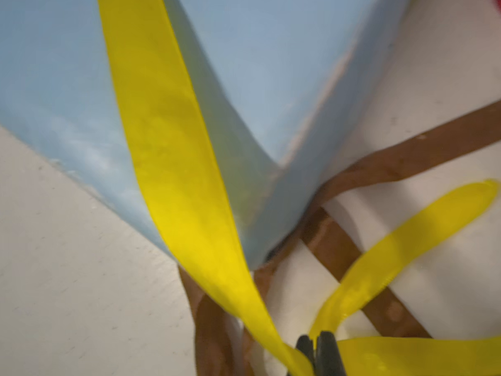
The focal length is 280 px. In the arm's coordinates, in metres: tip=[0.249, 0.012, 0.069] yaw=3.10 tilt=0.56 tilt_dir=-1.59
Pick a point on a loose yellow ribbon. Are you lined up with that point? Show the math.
Loose yellow ribbon: pixel (177, 137)
Going straight down, the gripper lands at: (292, 290)
Error right in the image ≈ -0.034 m
Error up in the image ≈ 0.062 m
Image right, in the arm's axes = (cos(yaw), sin(yaw)) = (cos(3.10), sin(3.10)) = (-0.999, 0.042)
Image up, in the arm's axes = (-sin(yaw), cos(yaw)) = (-0.042, -0.999)
Move = error right * image right + error up * image up = -0.034 * (-0.999, 0.042) + 0.062 * (-0.042, -0.999) = (0.031, -0.063) m
New position = tip + move = (0.249, 0.012) + (0.031, -0.063) = (0.280, -0.051) m
Distance to move = sqrt(0.031^2 + (-0.063)^2) = 0.070 m
Lined up (within 0.02 m)? 0.070 >= 0.02, so no
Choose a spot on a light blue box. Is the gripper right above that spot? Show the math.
Light blue box: pixel (267, 39)
Going straight down, the gripper lands at: (292, 290)
Error right in the image ≈ -0.008 m
Error up in the image ≈ 0.093 m
Image right, in the arm's axes = (cos(yaw), sin(yaw)) = (cos(3.10), sin(3.10)) = (-0.999, 0.042)
Image up, in the arm's axes = (-sin(yaw), cos(yaw)) = (-0.042, -0.999)
Move = error right * image right + error up * image up = -0.008 * (-0.999, 0.042) + 0.093 * (-0.042, -0.999) = (0.004, -0.093) m
New position = tip + move = (0.249, 0.012) + (0.004, -0.093) = (0.253, -0.081) m
Distance to move = sqrt(0.004^2 + (-0.093)^2) = 0.093 m
Lined up (within 0.02 m)? 0.093 >= 0.02, so no
